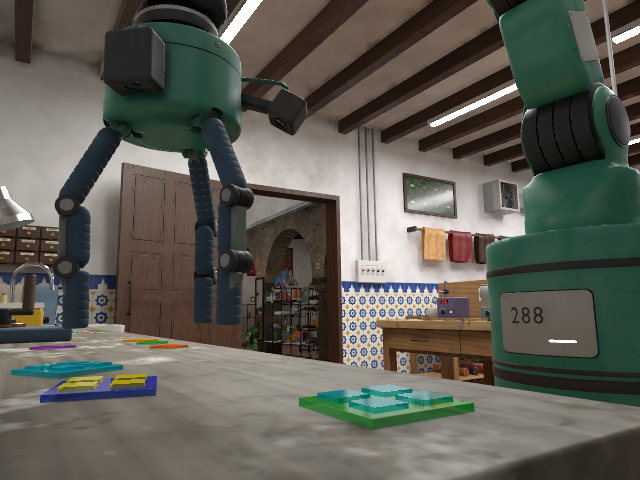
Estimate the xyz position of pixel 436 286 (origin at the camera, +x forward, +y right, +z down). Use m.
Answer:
(5.715, 1.399, 0.558)

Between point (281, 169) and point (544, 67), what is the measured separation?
412.8 centimetres

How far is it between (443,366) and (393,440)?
10.332ft

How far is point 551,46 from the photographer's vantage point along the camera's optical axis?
73.4cm

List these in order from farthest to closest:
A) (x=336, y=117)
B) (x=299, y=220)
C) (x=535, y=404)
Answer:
(x=299, y=220), (x=336, y=117), (x=535, y=404)

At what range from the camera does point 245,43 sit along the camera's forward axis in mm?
3720

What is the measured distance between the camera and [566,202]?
2.367ft

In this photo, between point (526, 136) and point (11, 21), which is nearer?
point (526, 136)

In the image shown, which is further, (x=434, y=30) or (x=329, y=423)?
(x=434, y=30)

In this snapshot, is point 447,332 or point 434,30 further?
point 434,30

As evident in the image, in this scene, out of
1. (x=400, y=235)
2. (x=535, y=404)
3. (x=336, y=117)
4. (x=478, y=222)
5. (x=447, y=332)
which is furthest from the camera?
(x=478, y=222)

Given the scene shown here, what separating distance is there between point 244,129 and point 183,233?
1.280 metres

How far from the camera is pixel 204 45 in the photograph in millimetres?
331

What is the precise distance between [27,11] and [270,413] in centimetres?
371.4

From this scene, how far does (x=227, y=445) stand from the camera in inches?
7.85

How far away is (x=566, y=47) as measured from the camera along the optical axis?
0.722 m

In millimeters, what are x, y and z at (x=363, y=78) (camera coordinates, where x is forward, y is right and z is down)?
(4019, 367, -1364)

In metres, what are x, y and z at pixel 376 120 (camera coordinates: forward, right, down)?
(5.260, 0.625, -1.321)

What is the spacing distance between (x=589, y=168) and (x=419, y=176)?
5.149 m

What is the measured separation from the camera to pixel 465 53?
12.304 ft

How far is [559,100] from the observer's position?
30.15 inches

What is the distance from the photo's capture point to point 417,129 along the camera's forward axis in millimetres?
5168

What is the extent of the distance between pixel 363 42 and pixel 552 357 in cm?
351.9
